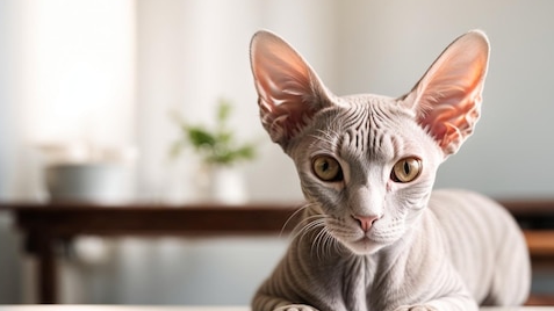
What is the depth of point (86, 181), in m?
2.482
